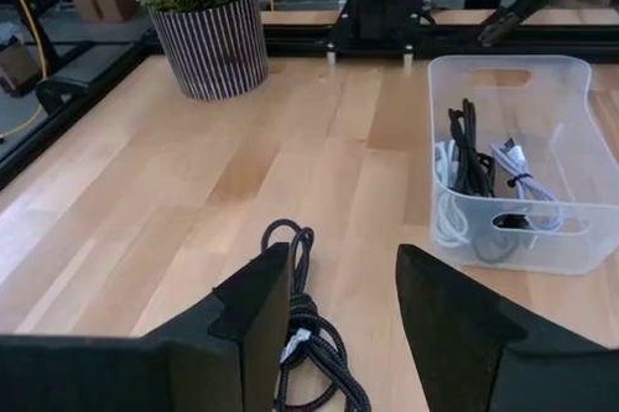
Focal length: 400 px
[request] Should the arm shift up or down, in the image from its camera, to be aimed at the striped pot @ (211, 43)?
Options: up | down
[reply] up
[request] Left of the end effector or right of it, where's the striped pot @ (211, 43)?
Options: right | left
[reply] left
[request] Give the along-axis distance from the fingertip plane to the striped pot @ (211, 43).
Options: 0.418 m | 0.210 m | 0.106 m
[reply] 0.418 m
